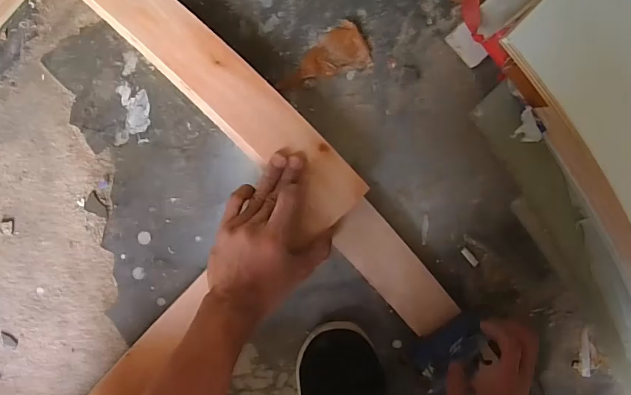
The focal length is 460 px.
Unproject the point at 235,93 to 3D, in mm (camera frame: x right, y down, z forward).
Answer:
(-79, -107, 453)

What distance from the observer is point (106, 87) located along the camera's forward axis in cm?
46.8

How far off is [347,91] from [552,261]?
297 millimetres

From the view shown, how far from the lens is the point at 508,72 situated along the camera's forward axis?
40.5cm

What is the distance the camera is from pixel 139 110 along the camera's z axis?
0.48m

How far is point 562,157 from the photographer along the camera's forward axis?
427 mm

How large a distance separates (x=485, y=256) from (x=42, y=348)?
1.862 ft

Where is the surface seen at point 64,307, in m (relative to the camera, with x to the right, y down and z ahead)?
(-0.301, 0.123, 0.476)

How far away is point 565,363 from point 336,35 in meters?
0.55

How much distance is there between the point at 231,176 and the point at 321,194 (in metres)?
0.10

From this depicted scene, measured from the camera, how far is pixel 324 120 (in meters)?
0.51

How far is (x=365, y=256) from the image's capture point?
51.1cm

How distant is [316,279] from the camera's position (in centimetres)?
52.2

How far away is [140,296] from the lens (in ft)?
1.58

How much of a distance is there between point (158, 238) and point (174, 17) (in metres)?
0.24

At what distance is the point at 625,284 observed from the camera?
44.9 centimetres

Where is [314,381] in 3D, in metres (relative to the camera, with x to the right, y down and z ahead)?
(0.001, 0.199, 0.469)
